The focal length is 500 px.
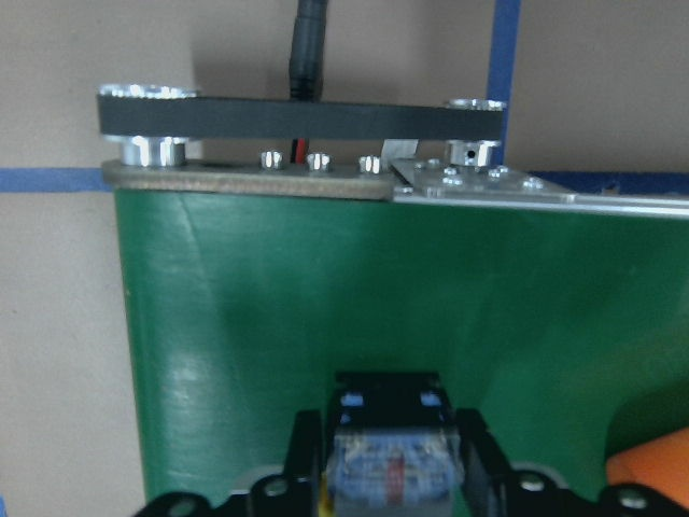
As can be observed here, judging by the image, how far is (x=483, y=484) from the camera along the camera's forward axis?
12.6cm

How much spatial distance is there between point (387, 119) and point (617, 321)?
0.099 metres

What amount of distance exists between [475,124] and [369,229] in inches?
2.12

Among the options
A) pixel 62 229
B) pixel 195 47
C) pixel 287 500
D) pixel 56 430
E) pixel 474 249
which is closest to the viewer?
pixel 287 500

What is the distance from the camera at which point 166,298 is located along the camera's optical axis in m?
0.149

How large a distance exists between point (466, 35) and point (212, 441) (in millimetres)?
177

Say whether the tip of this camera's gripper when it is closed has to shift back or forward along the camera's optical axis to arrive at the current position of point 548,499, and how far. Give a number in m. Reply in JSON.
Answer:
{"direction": "back", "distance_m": 0.051}

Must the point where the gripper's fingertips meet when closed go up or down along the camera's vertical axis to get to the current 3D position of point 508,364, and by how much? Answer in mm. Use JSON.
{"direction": "up", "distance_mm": 23}

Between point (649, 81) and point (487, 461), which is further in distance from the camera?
point (649, 81)

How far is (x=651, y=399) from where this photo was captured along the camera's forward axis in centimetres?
17.2

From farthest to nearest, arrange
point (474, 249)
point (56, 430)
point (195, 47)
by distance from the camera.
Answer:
point (56, 430), point (195, 47), point (474, 249)

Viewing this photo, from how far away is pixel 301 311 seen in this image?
153 mm

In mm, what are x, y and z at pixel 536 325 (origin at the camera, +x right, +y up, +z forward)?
(61, -21, 160)

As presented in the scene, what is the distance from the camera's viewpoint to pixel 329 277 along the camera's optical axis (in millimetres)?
150

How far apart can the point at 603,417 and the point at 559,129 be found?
4.55 inches

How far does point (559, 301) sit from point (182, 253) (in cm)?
11.6

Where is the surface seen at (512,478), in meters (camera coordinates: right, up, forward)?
(0.040, -0.053, 0.121)

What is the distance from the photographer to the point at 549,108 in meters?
0.207

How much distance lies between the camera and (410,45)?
19.6 cm

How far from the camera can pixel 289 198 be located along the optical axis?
0.142 meters

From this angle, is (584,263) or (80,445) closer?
(584,263)

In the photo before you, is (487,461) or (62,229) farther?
(62,229)

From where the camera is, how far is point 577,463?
0.178 meters

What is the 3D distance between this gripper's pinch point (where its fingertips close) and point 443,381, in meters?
0.026

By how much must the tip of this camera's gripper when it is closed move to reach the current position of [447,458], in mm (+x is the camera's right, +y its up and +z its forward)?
(16, 1, -18)

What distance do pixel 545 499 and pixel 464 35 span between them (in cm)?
16.5

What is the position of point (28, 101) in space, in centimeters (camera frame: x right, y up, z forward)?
(-12.5, 6.2, 19.4)
